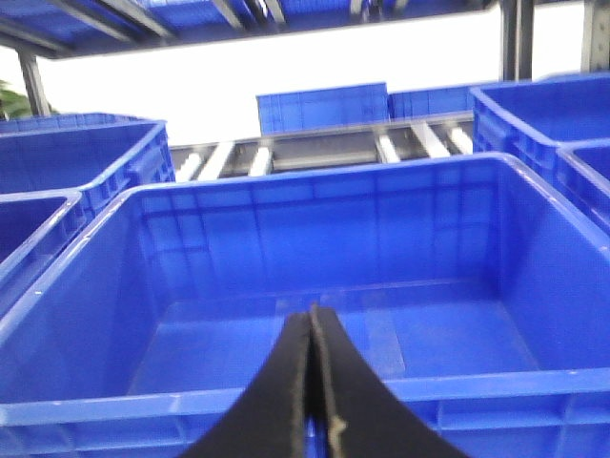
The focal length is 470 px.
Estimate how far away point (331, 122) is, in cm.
160.2
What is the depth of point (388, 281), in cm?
57.7
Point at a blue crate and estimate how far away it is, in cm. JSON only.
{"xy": [335, 107], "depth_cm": 159.0}
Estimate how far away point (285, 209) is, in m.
0.537
